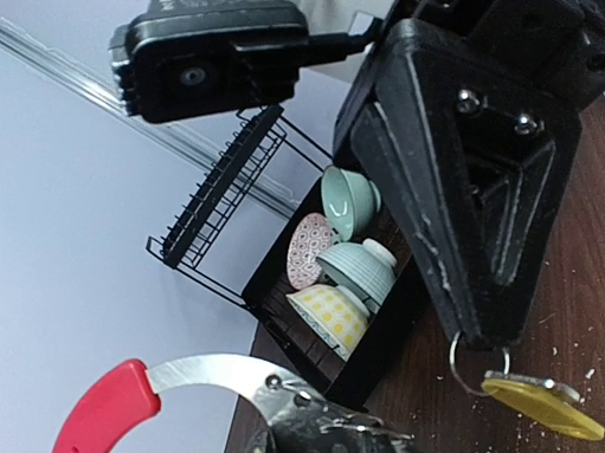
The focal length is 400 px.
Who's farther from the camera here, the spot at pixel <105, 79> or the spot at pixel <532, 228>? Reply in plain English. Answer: The spot at pixel <105, 79>.
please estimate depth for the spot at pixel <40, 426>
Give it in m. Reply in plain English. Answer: About 0.486 m from the camera.
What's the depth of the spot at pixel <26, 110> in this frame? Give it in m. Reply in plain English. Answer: About 0.661 m.
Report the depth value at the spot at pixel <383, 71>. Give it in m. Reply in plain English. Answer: 0.104 m from the camera.
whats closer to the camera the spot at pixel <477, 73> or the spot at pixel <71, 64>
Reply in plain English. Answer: The spot at pixel <477, 73>.
